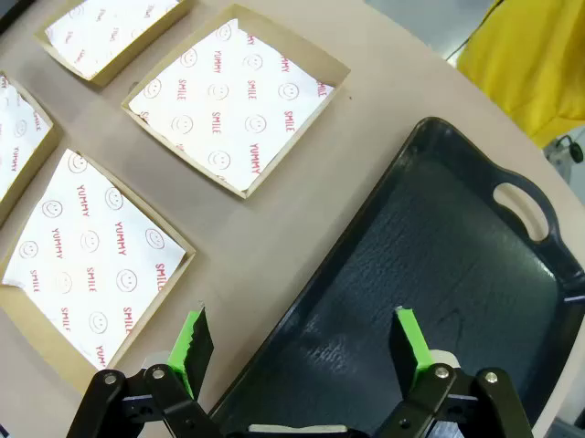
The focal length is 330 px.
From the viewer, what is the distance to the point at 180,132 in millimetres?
255

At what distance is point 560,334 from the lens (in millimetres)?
266

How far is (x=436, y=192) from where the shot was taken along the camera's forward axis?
276 millimetres

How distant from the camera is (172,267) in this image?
0.241m

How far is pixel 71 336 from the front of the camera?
220 mm

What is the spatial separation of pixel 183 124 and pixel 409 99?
0.211 meters

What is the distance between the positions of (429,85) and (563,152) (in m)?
0.892

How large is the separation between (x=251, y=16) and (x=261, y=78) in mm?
66

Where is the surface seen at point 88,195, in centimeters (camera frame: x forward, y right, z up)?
(22.6, -16.1, 2.5)

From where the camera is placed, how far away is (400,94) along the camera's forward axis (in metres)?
0.293

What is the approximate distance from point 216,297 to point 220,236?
0.151 ft

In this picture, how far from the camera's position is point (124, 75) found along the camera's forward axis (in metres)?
0.261

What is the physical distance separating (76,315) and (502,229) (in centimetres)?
39.2

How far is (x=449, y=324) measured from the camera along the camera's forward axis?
25.7cm

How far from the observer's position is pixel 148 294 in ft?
0.773

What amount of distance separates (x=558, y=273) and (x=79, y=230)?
18.67 inches

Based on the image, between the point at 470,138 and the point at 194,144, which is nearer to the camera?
the point at 194,144

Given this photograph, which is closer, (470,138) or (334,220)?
(334,220)

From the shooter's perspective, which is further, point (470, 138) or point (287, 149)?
point (470, 138)

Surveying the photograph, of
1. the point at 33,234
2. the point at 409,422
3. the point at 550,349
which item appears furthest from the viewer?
the point at 550,349

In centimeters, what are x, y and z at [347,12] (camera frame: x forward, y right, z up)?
(30.5, 5.9, 23.4)

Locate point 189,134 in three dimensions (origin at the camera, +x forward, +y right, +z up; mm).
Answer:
(256, -85, 76)

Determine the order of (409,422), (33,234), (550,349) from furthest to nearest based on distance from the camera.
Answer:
(550,349) > (33,234) > (409,422)
